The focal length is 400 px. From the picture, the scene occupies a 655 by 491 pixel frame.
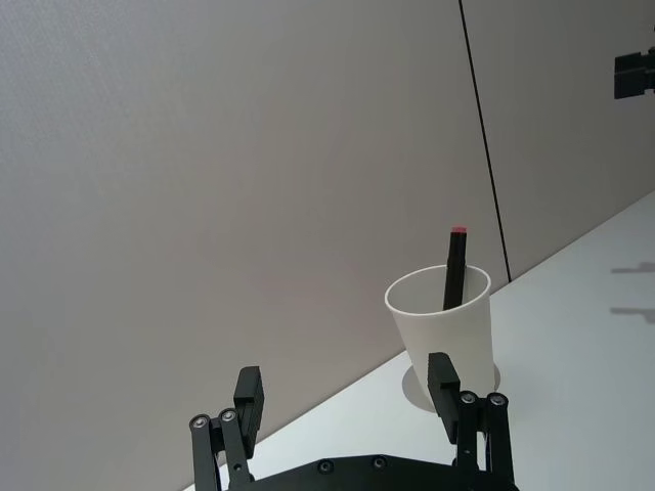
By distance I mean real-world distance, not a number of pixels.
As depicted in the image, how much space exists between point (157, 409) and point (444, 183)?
1.193 ft

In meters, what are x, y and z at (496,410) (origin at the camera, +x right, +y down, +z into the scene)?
(0.063, 0.064, 0.149)

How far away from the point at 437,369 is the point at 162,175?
10.04 inches

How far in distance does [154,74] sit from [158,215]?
0.109 metres

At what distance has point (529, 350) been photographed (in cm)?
39.3

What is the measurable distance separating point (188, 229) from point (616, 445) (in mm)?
355

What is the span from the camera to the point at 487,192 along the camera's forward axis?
1.600 ft

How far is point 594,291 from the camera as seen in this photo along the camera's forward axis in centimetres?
45.7

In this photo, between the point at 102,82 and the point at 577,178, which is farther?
the point at 577,178

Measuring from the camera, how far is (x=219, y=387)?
1.183 feet

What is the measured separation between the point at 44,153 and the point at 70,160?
0.016 m

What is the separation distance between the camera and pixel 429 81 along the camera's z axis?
1.404 ft

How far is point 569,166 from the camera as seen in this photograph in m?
0.555

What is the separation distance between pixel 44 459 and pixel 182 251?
7.31 inches

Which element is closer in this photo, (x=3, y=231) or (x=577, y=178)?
(x=3, y=231)

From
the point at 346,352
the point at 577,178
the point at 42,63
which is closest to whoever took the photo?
the point at 42,63

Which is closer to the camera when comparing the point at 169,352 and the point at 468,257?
the point at 169,352

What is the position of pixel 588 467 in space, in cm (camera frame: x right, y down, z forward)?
(17.5, 15.4, 27.0)

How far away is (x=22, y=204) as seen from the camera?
10.95 inches

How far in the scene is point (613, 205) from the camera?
61.5 cm

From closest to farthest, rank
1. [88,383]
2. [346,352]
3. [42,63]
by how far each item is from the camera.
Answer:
1. [42,63]
2. [88,383]
3. [346,352]

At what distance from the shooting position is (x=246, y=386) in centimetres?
16.5

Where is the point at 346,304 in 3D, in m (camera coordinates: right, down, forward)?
(0.018, 0.066, 0.413)
